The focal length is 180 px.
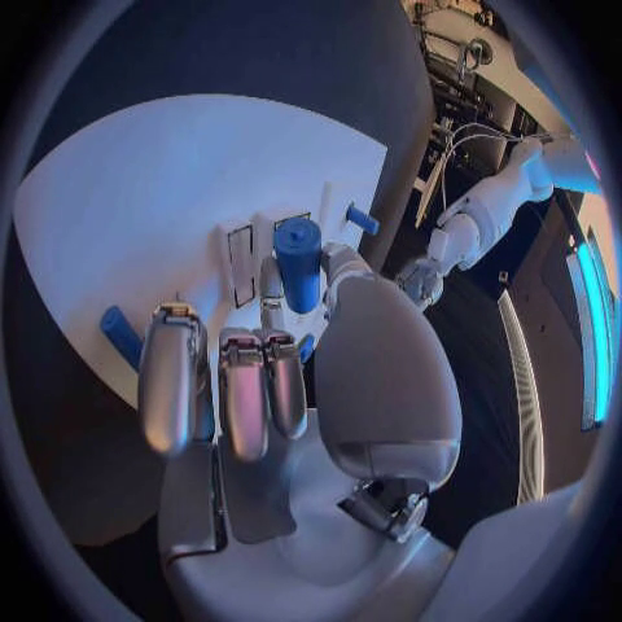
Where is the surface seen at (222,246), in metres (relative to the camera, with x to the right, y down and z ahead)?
(-0.059, -0.035, 0.111)

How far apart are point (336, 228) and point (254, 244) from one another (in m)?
0.131

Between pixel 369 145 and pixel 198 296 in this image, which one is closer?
pixel 198 296

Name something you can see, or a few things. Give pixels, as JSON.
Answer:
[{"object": "short blue cylindrical plastic peg", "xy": [299, 263]}]

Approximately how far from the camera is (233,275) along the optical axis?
4.75 inches

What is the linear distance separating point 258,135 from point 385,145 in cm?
24.3

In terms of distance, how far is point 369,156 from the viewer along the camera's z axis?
0.657 feet

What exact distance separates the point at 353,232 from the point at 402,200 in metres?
0.358

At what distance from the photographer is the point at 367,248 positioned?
1.316ft

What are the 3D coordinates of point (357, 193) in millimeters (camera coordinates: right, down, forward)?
(70, -129, 219)

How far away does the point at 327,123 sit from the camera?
4.81 inches

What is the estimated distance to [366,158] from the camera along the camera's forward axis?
0.641 feet

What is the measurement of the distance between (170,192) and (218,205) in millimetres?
32

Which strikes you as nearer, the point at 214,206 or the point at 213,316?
the point at 214,206

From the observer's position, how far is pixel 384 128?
194 millimetres

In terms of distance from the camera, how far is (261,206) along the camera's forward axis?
121 mm

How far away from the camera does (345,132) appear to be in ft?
0.470
